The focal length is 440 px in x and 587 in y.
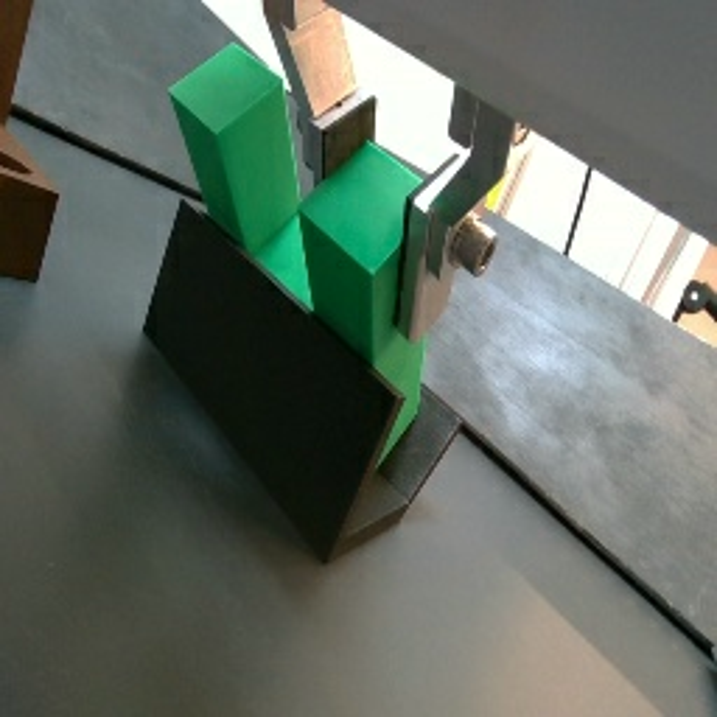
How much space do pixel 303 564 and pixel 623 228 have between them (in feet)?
1.85

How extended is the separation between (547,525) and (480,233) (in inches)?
9.37

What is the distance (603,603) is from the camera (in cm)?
24.3

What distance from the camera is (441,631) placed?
0.486 ft

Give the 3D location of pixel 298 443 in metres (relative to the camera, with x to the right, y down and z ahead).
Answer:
(-0.018, 0.021, 0.150)

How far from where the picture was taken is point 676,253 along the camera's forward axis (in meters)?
0.49

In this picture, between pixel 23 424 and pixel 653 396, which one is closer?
pixel 23 424

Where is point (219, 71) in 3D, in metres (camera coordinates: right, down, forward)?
(-0.048, -0.081, 0.161)

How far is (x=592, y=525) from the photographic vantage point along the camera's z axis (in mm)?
309

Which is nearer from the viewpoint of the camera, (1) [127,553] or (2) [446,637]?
(1) [127,553]

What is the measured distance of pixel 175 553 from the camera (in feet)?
0.37

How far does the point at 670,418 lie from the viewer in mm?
346

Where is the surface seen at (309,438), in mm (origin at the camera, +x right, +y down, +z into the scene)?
(-14, 19, 147)

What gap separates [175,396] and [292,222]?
2.88 inches

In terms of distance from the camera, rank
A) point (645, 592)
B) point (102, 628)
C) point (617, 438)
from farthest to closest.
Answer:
point (617, 438) → point (645, 592) → point (102, 628)

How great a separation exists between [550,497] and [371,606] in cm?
23.1

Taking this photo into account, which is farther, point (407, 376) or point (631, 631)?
point (631, 631)

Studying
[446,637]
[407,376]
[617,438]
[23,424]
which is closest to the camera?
[23,424]

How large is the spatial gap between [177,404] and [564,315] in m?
0.36

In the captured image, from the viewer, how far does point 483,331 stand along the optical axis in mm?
399

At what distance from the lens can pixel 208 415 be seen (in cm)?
17.3

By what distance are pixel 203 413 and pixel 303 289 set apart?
0.178 ft

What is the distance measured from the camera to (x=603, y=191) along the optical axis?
1.846 ft
